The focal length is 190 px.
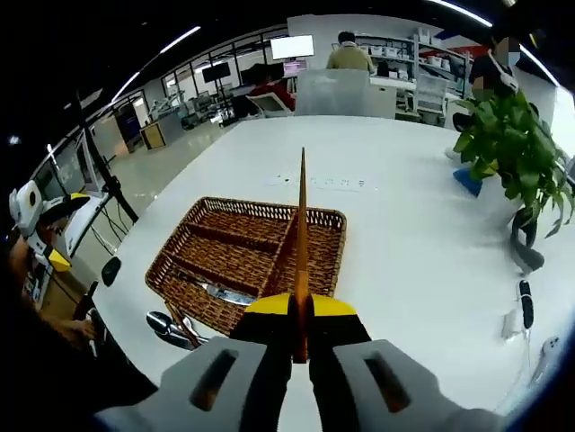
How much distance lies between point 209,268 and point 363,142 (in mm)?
622

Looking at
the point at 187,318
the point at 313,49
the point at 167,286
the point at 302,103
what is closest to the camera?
the point at 187,318

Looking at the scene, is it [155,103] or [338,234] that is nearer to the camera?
[338,234]

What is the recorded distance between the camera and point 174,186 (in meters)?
0.608

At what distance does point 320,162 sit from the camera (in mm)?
563

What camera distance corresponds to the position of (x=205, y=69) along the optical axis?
113.09 inches

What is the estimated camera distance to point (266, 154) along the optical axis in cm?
65.2

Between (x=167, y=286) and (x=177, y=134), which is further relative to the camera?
(x=177, y=134)

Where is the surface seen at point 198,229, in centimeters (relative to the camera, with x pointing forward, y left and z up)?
(37.4, 22.1, -4.2)

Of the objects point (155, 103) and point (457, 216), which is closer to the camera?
point (457, 216)

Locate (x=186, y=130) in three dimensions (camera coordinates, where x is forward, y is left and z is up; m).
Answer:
(4.431, 3.233, 2.271)

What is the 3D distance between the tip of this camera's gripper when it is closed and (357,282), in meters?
0.191

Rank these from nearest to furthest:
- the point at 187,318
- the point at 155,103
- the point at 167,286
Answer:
the point at 187,318 → the point at 167,286 → the point at 155,103

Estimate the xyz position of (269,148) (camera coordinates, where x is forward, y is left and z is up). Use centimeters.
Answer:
(68.5, 10.9, 23.3)

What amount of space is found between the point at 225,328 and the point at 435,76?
556.7cm

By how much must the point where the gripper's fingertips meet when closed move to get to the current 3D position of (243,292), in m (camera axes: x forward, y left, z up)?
(0.162, 0.106, -0.085)

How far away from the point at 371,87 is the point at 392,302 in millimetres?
2653

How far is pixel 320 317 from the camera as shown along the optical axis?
84 millimetres

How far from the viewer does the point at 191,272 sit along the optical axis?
13.02 inches

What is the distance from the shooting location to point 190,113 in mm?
4432

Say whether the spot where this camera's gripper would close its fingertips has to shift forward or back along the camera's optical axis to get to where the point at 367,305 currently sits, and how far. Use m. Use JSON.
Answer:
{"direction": "forward", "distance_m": 0.127}

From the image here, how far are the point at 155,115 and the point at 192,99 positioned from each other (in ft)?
4.014

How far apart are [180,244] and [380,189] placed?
0.500 meters

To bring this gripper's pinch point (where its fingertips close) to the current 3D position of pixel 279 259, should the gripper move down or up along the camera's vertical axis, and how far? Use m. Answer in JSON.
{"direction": "down", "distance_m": 0.024}

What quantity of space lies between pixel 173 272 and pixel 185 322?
128 millimetres

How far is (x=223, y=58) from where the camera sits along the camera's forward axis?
420.9 centimetres

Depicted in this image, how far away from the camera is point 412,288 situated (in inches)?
10.12
